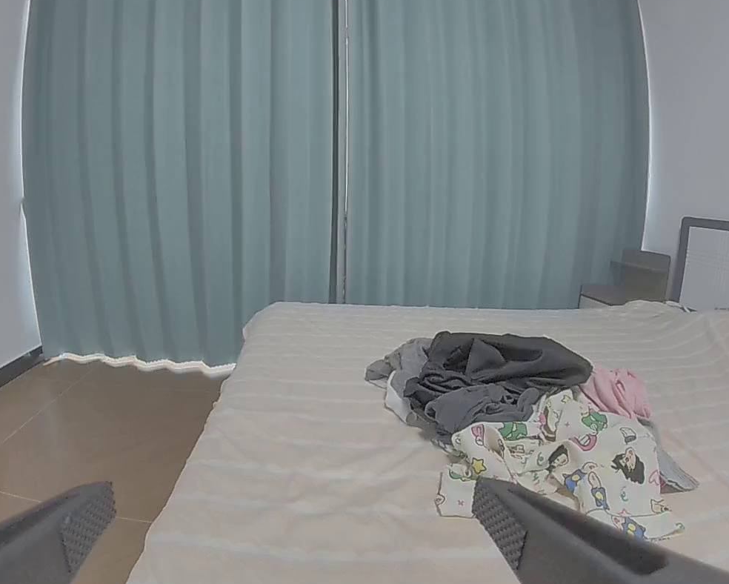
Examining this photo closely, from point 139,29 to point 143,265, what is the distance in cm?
115.8

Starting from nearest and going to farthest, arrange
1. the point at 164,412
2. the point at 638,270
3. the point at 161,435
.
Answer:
the point at 161,435, the point at 164,412, the point at 638,270

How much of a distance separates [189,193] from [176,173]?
111mm

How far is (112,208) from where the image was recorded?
61.07 inches

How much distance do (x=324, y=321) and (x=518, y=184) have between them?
1183 millimetres

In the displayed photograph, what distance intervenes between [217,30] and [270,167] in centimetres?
70.3

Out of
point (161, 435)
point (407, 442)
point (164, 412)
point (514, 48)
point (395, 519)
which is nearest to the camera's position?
point (395, 519)

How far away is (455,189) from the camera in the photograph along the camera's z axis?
5.746 ft

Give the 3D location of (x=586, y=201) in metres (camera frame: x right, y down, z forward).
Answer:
(1.194, -0.472, 1.927)

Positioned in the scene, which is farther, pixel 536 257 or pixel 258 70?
pixel 536 257

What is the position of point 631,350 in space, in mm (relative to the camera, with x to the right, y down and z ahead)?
(861, 181, 1122)

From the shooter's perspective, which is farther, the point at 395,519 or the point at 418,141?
the point at 418,141

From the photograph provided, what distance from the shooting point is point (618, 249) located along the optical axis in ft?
6.70

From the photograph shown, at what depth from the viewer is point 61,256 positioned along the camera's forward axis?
1552 mm

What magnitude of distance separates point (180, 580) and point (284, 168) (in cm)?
156.9

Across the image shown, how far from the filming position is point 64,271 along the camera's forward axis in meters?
1.57

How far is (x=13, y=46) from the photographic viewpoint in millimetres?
1191

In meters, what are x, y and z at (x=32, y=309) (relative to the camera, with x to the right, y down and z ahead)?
(-1.740, 0.090, 1.555)

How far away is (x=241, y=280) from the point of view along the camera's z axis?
1.70 m

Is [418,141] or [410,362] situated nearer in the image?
[410,362]

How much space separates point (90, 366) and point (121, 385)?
1.125ft

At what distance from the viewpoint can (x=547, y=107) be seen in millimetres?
1734

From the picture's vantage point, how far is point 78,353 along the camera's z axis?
5.520ft
